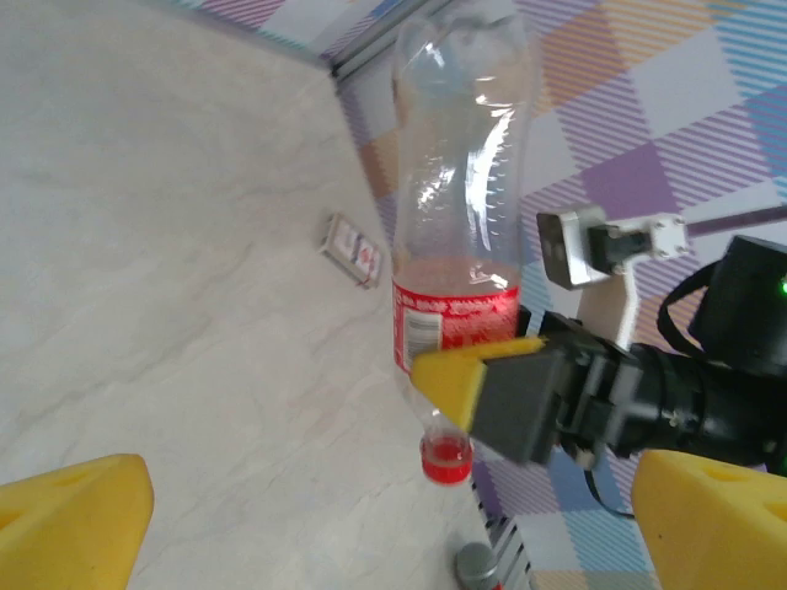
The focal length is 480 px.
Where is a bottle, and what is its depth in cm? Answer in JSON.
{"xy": [465, 64], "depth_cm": 19.6}
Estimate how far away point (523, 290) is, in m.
0.67
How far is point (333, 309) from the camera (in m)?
0.54
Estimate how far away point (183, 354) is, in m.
0.38
